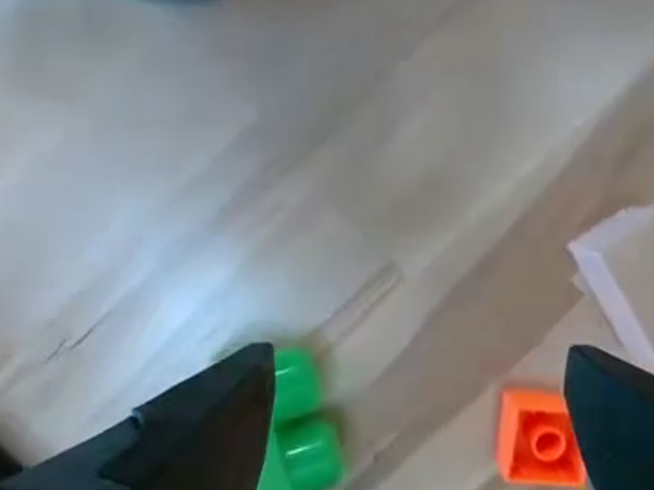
Q: Does the red block near x=538, y=439 sit sideways between the green block near x=285, y=439 and the image's left edge?
a) yes b) no
A: b)
Q: To keep clear of the tan block near x=633, y=287, which way should the gripper head, left or right, from the camera's view?
a) left b) right
A: a)
Q: Seen from the camera, in which direction would pushing the green block near x=285, y=439 sideways never bring it nearer to the tan block near x=633, y=287: left or right?
a) right b) left
A: b)
Q: Reading the picture as a north-up map, is the tan block near x=633, y=287 further north than the red block near x=538, y=439?
a) no b) yes
A: b)
Q: If the photo were flipped upside down, which of the tan block near x=633, y=287 or the red block near x=538, y=439 would end up nearer the bottom edge?
a) the tan block b) the red block
A: a)
